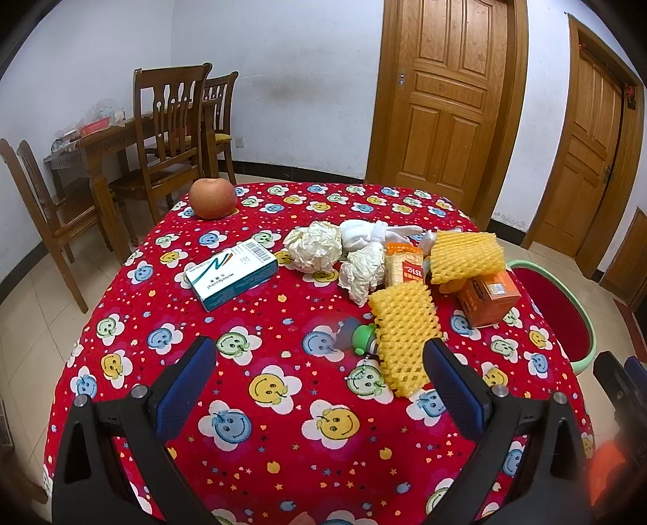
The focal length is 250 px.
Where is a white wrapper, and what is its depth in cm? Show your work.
Position in the image: (313, 246)
Opposite edges: (286, 249), (341, 244)
Apparent size = sqrt((341 - 286)^2 + (249 - 244)^2) = 55 px
Actual size: about 5.6 cm
Distance = focal length * actual size / apparent size = 250 * 5.6 / 55 = 25.5 cm
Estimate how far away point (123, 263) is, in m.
0.934
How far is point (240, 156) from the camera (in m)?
1.958
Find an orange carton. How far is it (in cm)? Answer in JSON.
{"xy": [486, 298], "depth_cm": 19.0}
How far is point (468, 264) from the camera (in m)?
0.201
